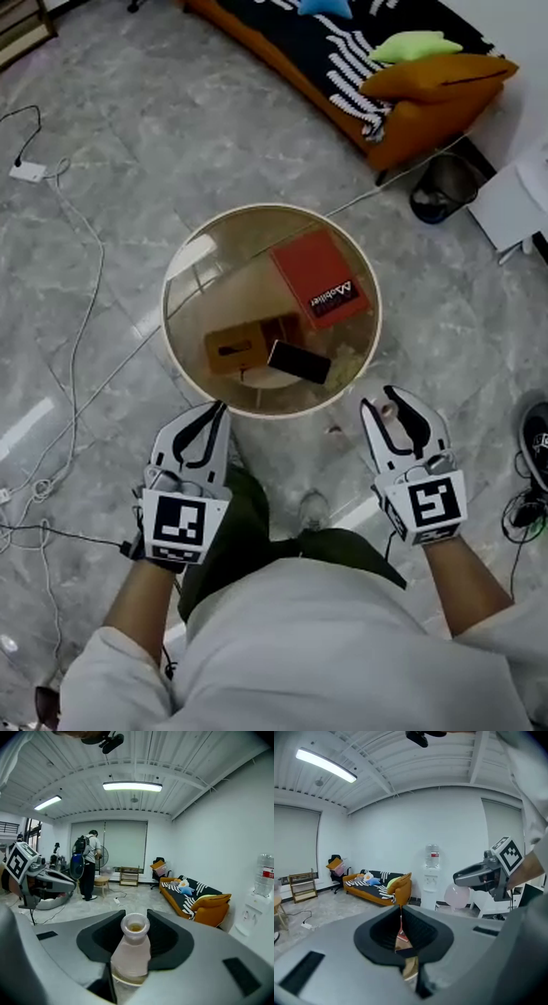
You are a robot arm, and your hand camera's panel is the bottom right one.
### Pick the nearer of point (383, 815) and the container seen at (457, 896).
the container seen at (457, 896)

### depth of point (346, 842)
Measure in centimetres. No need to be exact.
245 cm

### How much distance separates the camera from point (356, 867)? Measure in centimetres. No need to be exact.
245 cm

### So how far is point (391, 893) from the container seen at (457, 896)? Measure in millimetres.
1296 mm

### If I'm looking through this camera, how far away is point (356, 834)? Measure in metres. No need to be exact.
2.34 m

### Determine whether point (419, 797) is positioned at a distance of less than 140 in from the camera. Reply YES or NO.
YES

